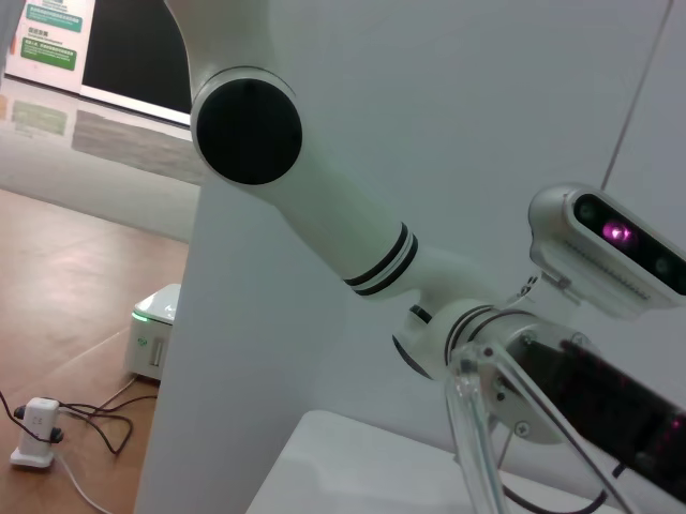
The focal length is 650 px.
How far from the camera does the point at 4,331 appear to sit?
1950mm

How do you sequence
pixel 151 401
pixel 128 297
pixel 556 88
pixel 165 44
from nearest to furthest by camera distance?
1. pixel 556 88
2. pixel 151 401
3. pixel 128 297
4. pixel 165 44

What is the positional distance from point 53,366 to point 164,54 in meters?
2.326

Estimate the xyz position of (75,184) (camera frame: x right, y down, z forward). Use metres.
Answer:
(-1.423, -0.389, 3.390)

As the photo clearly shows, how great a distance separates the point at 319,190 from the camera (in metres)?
0.403

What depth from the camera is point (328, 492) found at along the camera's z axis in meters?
0.587

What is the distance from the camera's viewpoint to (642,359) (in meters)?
0.658

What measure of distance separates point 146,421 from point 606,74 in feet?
4.890

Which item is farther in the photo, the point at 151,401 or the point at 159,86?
the point at 159,86

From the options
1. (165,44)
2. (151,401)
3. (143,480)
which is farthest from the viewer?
(165,44)

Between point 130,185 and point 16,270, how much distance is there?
3.890 feet

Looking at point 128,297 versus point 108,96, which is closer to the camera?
point 128,297

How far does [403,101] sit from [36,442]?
4.141 feet

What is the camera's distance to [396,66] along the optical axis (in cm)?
63.7

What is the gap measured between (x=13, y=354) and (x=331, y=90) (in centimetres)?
157.4

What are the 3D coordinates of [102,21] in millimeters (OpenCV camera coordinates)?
(-1398, -1343, 3695)

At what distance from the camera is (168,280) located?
8.820 feet

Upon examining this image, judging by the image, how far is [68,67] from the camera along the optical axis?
388.6 centimetres

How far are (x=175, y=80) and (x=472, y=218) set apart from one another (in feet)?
10.999

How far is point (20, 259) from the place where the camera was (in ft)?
8.162

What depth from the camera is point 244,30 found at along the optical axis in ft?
1.236

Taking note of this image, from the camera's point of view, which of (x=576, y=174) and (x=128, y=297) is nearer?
(x=576, y=174)

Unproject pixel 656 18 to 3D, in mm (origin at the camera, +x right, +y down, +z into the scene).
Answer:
(279, -220, 598)
